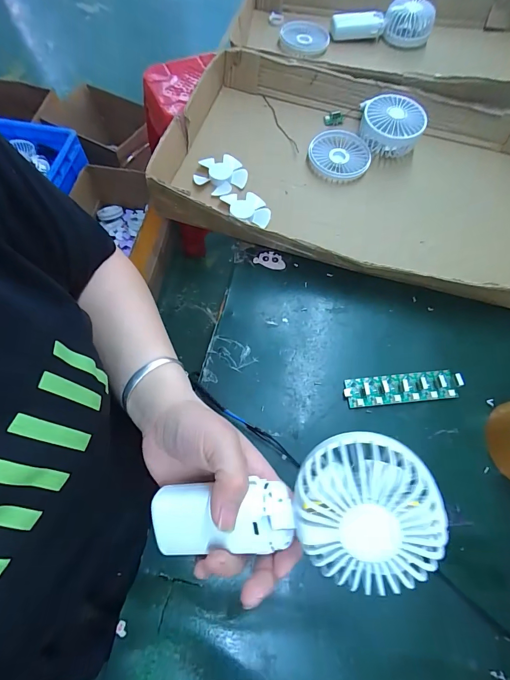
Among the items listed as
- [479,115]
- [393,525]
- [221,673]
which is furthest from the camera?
[479,115]

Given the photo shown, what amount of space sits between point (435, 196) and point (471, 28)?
1.306 ft

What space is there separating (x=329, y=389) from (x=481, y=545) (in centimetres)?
19.2

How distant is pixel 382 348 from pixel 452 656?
26.9 cm

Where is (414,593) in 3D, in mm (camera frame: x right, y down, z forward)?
(135, 214, 288)

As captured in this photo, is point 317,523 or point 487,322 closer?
point 317,523

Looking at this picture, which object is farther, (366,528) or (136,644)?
(136,644)

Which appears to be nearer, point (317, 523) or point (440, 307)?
point (317, 523)

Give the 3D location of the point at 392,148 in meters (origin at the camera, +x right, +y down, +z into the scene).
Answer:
(0.198, -0.276, 0.484)

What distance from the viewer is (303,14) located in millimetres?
628

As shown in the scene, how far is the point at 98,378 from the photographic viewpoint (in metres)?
0.252

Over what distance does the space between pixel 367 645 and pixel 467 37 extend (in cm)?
96.4

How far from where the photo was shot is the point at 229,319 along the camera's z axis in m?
0.394

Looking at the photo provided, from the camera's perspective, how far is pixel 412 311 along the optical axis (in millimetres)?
403

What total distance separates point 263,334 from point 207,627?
0.879ft

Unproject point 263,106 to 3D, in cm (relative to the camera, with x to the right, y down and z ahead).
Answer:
(1.5, -37.1, 53.6)

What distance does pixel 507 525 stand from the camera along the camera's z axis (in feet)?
1.030

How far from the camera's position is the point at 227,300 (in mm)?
399

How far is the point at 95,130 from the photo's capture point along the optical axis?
1.370 m

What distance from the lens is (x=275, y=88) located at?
52.6cm

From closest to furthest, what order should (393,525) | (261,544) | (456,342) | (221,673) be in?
(393,525) → (261,544) → (221,673) → (456,342)

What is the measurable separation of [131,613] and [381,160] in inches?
24.07

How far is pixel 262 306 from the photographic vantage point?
1.315 feet
